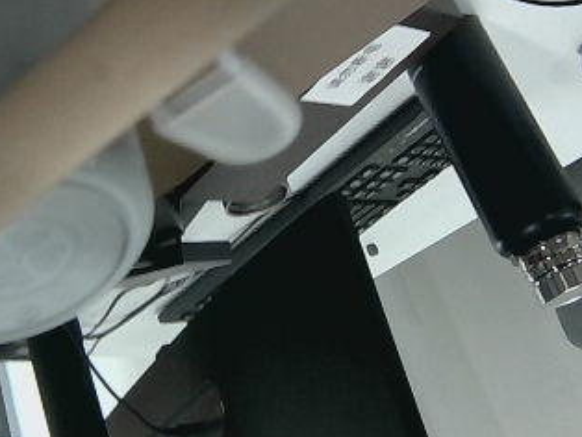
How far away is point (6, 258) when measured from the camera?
0.165 metres

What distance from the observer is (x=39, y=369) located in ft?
2.201

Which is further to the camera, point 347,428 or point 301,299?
point 301,299

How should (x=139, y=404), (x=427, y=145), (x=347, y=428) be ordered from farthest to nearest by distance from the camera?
(x=427, y=145)
(x=139, y=404)
(x=347, y=428)

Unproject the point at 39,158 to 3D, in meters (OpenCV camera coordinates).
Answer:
(-0.031, -0.008, 0.107)

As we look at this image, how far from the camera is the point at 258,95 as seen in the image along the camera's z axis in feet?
0.476

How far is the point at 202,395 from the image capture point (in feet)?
2.140

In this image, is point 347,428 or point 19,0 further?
point 347,428

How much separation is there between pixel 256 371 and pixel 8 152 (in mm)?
499

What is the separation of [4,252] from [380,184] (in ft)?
2.369

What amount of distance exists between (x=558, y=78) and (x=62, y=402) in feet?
1.784

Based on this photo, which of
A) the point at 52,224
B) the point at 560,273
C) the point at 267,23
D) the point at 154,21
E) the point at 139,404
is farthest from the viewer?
the point at 139,404

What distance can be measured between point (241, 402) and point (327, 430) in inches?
3.86

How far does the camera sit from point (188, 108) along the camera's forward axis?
143 mm

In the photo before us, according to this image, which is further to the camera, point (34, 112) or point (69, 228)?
point (69, 228)

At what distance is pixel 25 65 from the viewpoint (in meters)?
0.161

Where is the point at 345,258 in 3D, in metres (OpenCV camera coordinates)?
(0.033, 0.024, 0.520)

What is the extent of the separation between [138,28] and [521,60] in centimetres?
72.2

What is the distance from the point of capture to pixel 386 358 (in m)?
0.490

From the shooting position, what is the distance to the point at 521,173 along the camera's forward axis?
0.605 metres

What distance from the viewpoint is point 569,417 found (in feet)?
7.544

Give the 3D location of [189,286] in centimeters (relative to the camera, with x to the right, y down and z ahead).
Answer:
(-11.4, 7.5, 97.8)

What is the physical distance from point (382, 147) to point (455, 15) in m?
0.271
